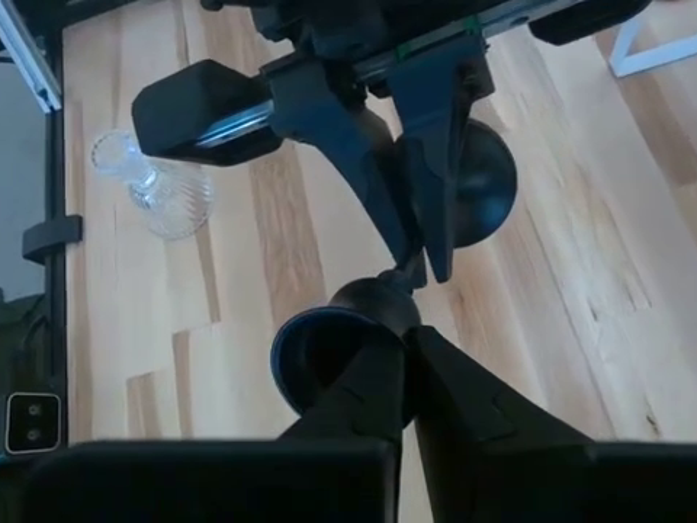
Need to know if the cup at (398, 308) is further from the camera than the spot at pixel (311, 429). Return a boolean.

True

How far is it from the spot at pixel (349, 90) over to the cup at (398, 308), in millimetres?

90 millimetres.

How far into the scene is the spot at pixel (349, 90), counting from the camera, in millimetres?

163 millimetres.

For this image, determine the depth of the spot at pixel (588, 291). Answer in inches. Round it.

13 inches.

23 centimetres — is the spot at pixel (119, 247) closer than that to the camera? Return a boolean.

False

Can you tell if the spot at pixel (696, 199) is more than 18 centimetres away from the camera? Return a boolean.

True

